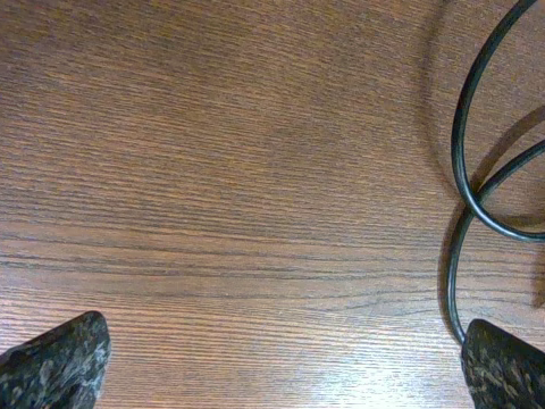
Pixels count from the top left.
<question>Find the distance between the spot at pixel (x=245, y=253) and the camera. Use centimetres. Digits only.</question>
<answer>17.4</answer>
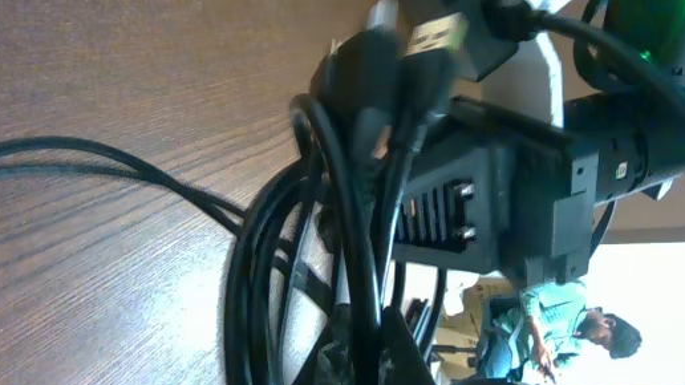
<question>Find the distance between the spot at pixel (x=551, y=227) and the camera. Use centimetres. Digits only.</question>
<answer>16.9</answer>
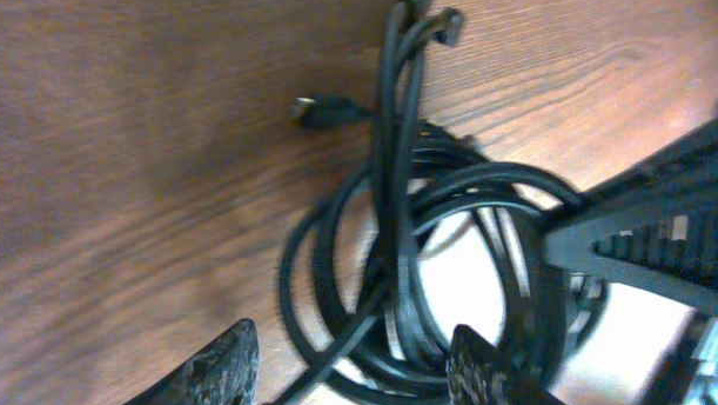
<question>Find the distance between the spot at pixel (x=409, y=144) and the camera. Use centimetres. Digits only.</question>
<answer>11.4</answer>
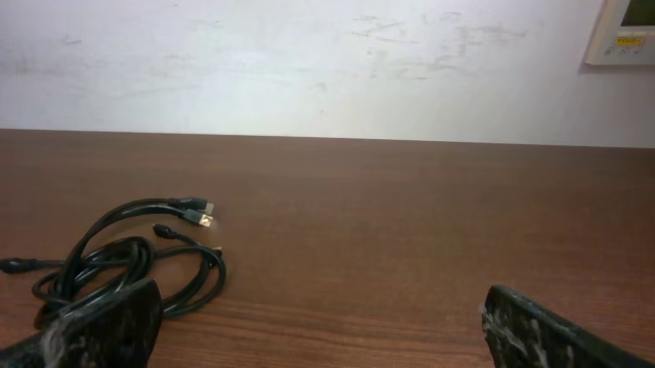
<question>Find the distance between the spot at pixel (x=646, y=216) and the camera. Use centimetres. Digits only.</question>
<answer>40.5</answer>
